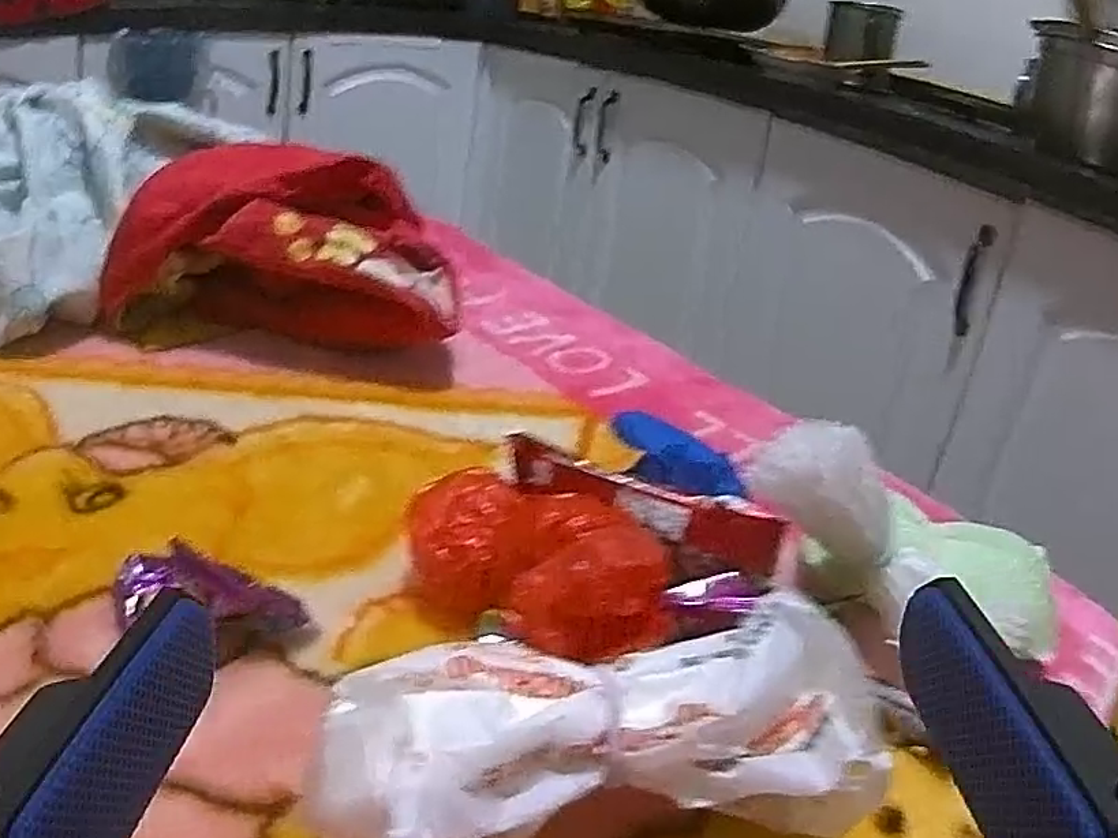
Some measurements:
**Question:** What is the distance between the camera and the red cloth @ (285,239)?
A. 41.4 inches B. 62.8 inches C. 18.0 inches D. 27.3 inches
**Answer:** C

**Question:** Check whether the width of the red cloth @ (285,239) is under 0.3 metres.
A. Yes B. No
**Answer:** A

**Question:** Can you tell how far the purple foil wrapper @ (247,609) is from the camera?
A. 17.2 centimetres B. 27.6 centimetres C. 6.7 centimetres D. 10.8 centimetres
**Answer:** B

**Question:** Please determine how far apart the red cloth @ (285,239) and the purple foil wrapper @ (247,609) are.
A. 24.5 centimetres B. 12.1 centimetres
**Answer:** A

